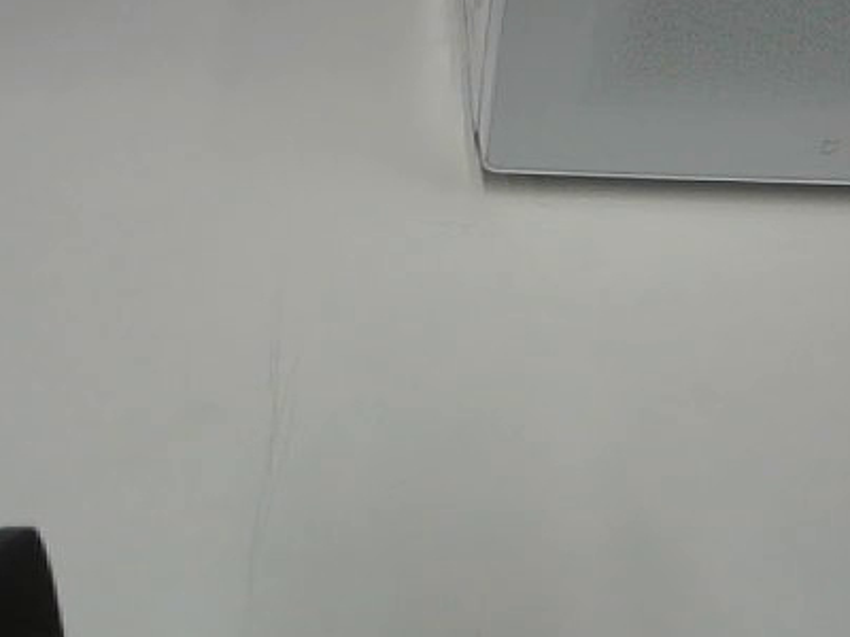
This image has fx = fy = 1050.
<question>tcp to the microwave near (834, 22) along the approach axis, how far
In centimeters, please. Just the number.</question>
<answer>36.6</answer>
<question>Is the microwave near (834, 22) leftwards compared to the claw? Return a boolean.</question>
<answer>False</answer>
